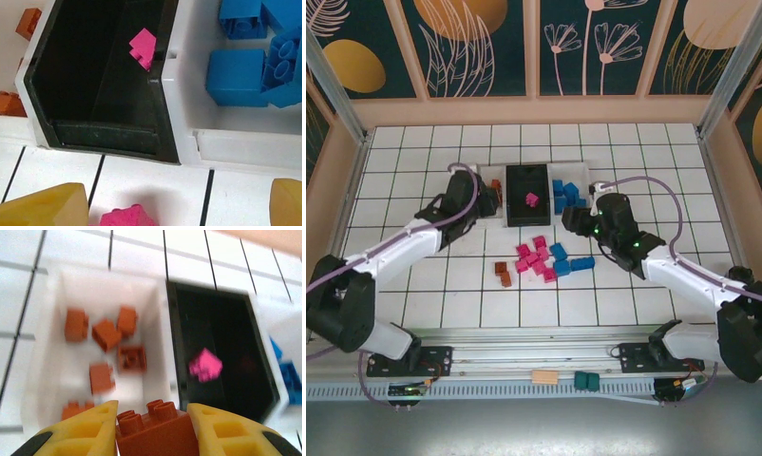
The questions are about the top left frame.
The containers at x=280, y=152 is on the left or the right of the end effector?
Right.
How far should the end effector advance along its axis to be level with the containers at x=280, y=152 in centimetres? Round it.
8cm.
